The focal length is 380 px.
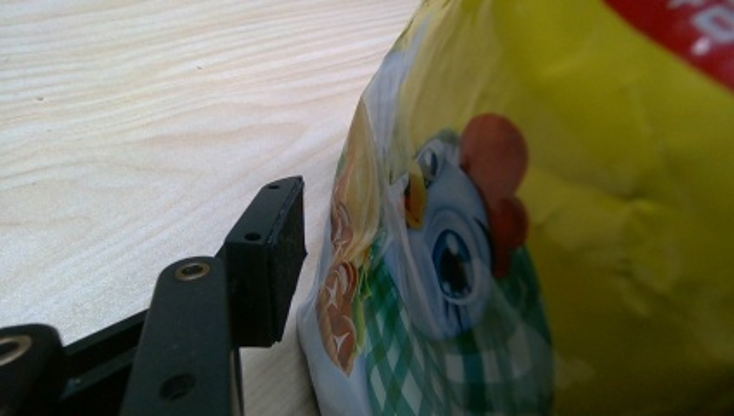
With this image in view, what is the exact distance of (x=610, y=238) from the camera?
4.3cm

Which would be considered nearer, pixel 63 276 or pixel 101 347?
pixel 101 347

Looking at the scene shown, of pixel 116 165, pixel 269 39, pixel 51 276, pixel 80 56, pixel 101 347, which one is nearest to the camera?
pixel 101 347

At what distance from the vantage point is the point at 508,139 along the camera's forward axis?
0.05m

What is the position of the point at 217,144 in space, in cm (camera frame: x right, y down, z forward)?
(-6.2, -2.7, 15.7)

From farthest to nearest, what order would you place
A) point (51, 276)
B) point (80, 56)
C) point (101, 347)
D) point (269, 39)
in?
point (269, 39) > point (80, 56) > point (51, 276) > point (101, 347)

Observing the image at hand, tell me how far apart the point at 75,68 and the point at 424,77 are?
16.2 centimetres

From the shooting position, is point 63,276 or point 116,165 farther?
point 116,165

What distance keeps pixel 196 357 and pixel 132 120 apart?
0.13 m

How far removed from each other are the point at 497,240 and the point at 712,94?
0.092 feet

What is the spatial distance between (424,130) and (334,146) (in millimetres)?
117

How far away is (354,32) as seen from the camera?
258 mm

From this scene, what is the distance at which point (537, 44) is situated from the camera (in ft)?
0.16

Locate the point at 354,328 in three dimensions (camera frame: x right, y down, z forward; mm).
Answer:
(-3, 28, 87)

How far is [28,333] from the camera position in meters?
0.06

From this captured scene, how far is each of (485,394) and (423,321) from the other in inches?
0.61

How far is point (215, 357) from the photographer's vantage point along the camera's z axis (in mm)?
55

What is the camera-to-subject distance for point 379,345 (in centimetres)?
7.9

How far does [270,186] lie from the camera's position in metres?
0.10

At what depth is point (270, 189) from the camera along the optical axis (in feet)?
0.33

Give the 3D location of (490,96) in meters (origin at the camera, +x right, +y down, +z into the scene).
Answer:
(0.018, -0.016, 0.055)

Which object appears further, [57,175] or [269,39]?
[269,39]

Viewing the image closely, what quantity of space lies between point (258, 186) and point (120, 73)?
82 millimetres
